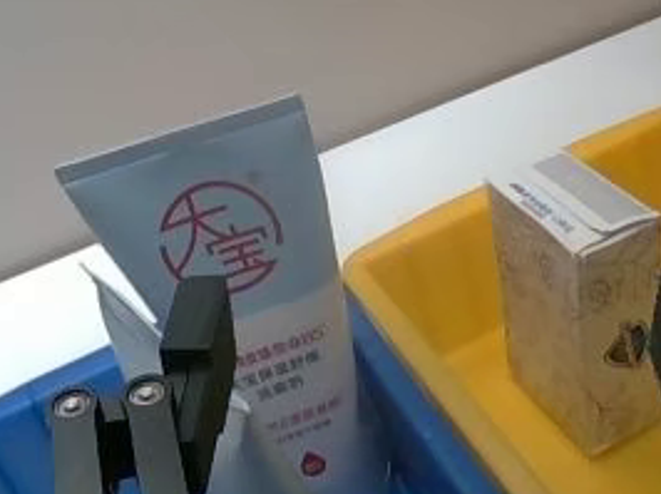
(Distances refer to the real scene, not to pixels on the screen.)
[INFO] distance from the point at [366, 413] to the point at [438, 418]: 24 mm
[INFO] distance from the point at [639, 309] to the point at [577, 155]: 103 mm
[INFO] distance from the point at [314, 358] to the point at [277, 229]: 45 mm
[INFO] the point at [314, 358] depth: 291 mm
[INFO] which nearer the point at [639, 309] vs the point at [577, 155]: the point at [639, 309]
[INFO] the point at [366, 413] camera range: 328 mm
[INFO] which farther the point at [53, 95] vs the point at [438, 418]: the point at [53, 95]
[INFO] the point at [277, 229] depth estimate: 269 mm
